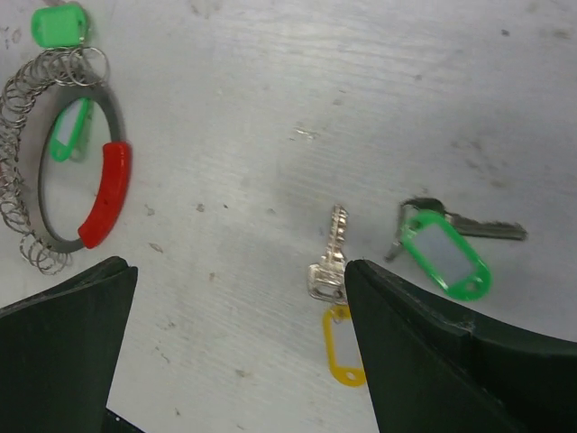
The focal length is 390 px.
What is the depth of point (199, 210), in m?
0.23
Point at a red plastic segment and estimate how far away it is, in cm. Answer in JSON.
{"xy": [96, 227], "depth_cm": 26.0}
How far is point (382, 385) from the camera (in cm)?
10.9
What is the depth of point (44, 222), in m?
0.29
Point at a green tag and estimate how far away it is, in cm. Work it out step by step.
Position in the image: (452, 263)
Opposite edges: (412, 217), (480, 297)
Size in the image = √((480 − 412)² + (297 − 217)²) = 105 px
True size ≈ 4.8 cm
Distance = focal length × true size / size in the image = 390 × 4.8 / 105 = 17.8 cm
